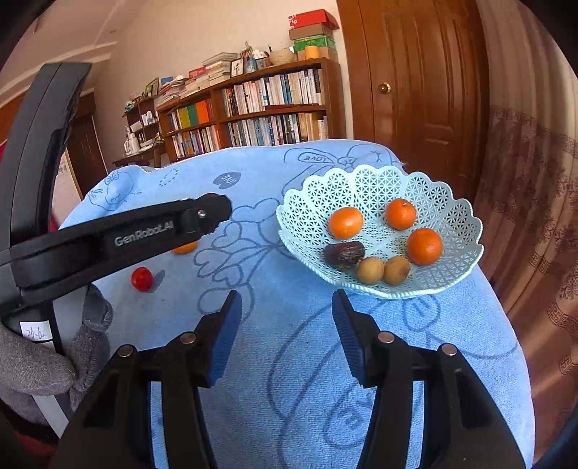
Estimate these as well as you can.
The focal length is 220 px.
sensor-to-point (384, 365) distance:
65 mm
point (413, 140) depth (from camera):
1028 mm
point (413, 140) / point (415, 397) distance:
1300 mm
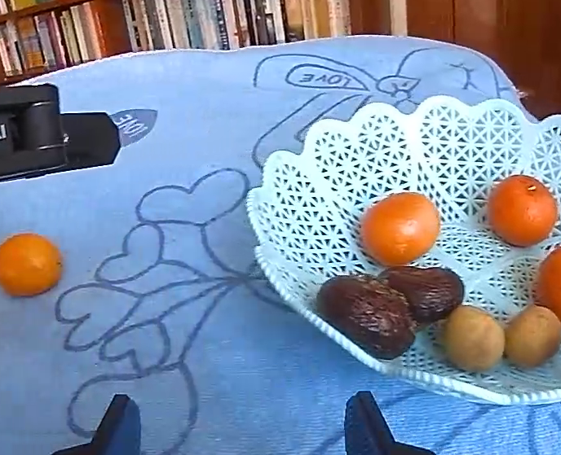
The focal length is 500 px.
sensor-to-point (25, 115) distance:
105 mm
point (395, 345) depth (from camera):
171 mm
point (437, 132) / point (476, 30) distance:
1076 mm
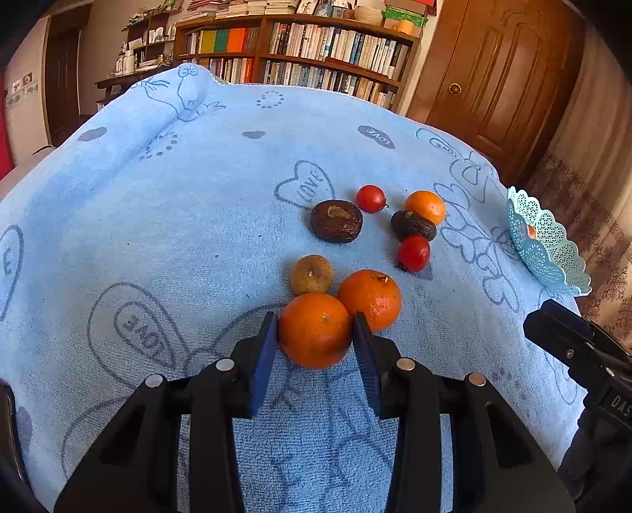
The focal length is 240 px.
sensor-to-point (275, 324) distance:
114 mm
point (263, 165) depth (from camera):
231 mm
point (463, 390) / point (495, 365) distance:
129 mm
